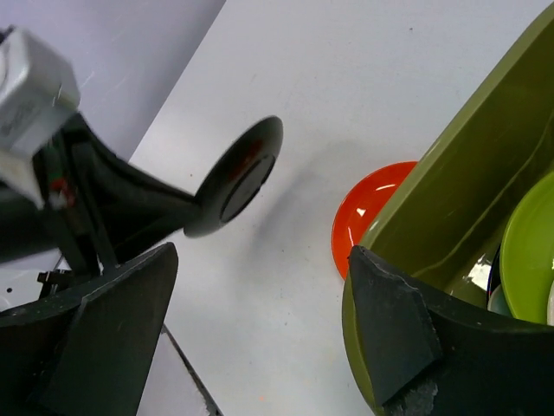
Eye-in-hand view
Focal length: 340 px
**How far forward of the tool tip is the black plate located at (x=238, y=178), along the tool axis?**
Around 13.2 cm

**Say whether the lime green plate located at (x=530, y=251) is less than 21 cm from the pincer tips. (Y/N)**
Y

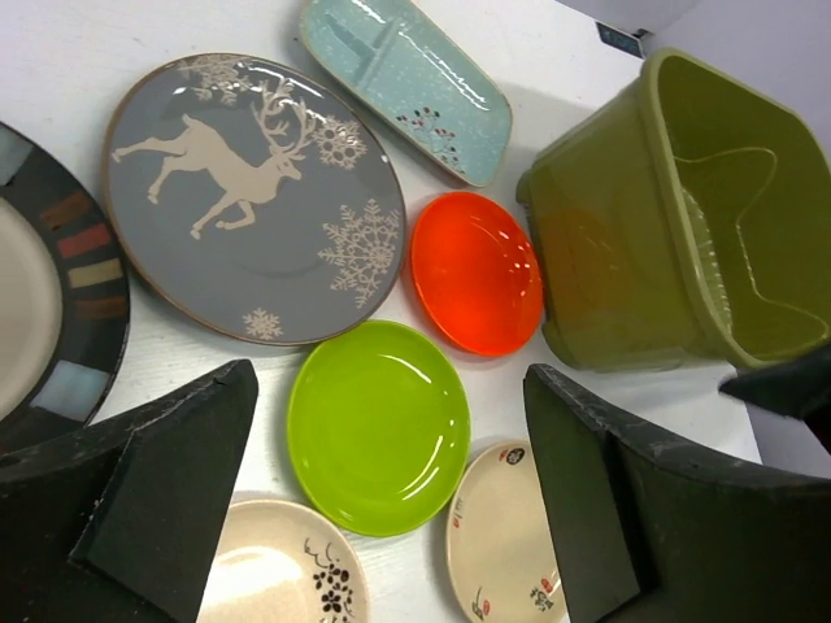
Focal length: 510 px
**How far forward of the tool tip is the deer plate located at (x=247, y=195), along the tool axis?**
Around 21.4 cm

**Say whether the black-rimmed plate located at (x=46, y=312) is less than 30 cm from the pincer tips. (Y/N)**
Y

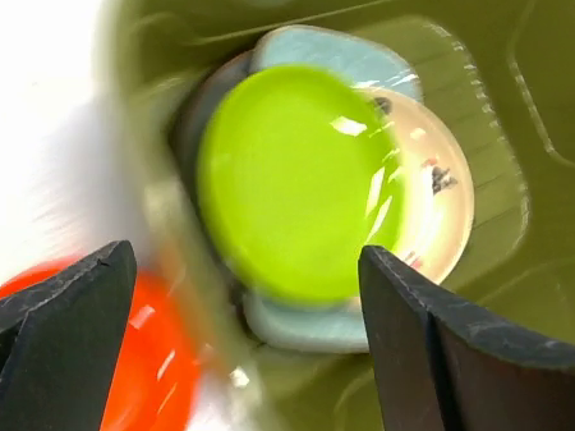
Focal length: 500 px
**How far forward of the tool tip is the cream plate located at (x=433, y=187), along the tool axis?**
Around 14.5 cm

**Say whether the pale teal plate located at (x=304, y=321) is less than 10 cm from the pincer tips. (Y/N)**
N

